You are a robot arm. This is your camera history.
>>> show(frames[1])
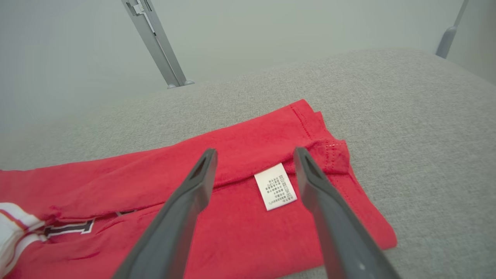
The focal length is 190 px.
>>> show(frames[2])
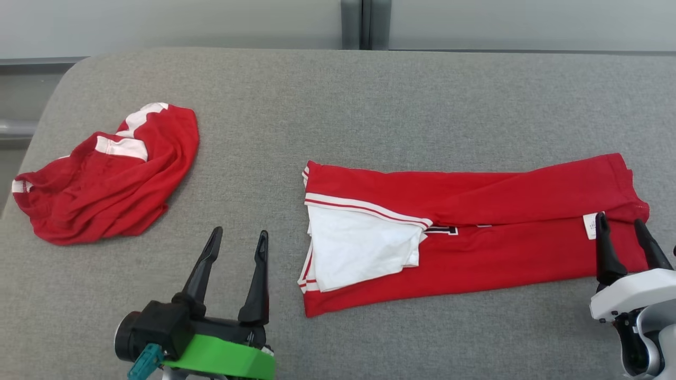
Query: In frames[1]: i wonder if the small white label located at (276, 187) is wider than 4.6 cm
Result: no
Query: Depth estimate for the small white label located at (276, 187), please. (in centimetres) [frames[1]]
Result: 15.8 cm
